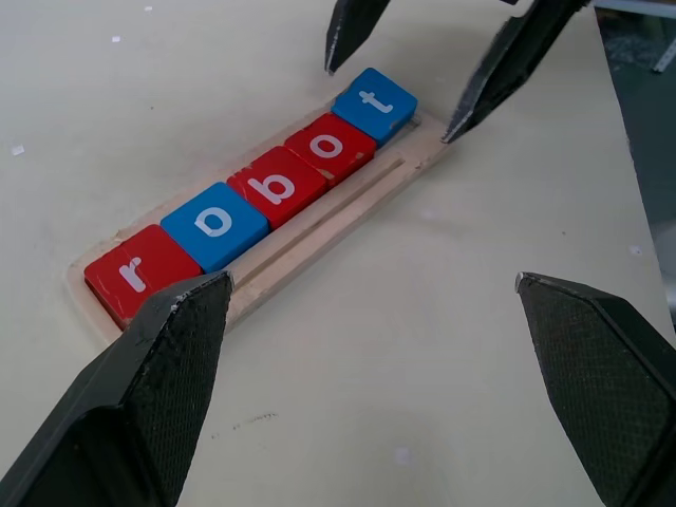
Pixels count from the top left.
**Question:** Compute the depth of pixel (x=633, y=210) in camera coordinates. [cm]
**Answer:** 18.6

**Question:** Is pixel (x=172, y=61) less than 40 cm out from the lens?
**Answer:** yes

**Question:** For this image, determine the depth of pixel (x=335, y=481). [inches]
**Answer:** 4.8

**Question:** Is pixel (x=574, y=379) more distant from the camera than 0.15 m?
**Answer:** no

